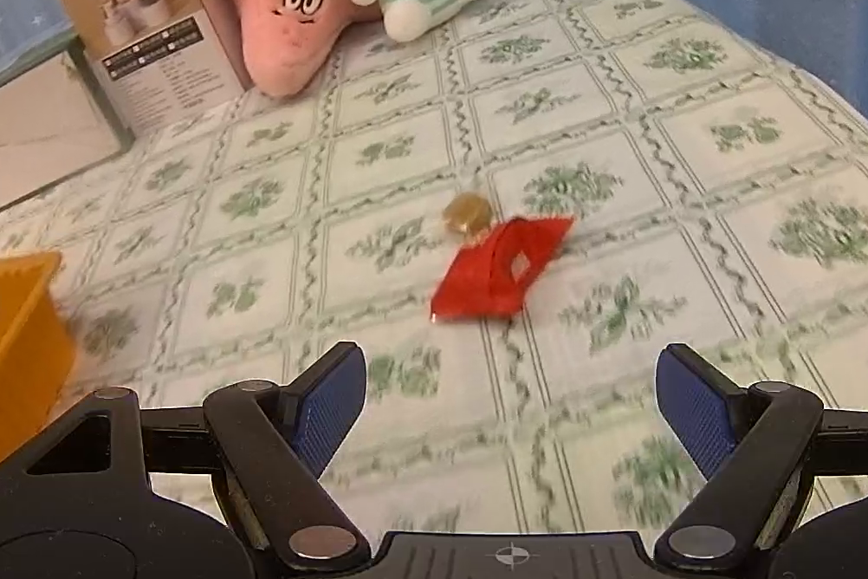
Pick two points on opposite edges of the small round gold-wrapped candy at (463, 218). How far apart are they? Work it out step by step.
Physical span ~ 2.8 cm
Edges: (445, 231), (489, 201)
Span in pixels = sqrt((489 - 445)**2 + (231 - 201)**2) = 53 px
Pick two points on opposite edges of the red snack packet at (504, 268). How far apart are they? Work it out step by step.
Physical span ~ 3.6 cm
Edges: (465, 244), (531, 285)
Span in pixels = sqrt((531 - 465)**2 + (285 - 244)**2) = 78 px
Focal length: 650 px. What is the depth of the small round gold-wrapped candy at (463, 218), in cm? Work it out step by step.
Depth = focal length * physical span / span in pixels = 650 * 2.8 / 53 = 34.3 cm
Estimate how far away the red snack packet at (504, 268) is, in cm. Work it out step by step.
Depth = focal length * physical span / span in pixels = 650 * 3.6 / 78 = 30.0 cm
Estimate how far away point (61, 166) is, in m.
0.549
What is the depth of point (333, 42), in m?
0.559
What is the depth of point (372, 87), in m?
0.499
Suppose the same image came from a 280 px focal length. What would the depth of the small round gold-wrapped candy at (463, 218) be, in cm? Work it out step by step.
Depth = focal length * physical span / span in pixels = 280 * 2.8 / 53 = 14.8 cm
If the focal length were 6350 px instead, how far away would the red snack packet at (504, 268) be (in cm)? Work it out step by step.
Depth = focal length * physical span / span in pixels = 6350 * 3.6 / 78 = 293.1 cm
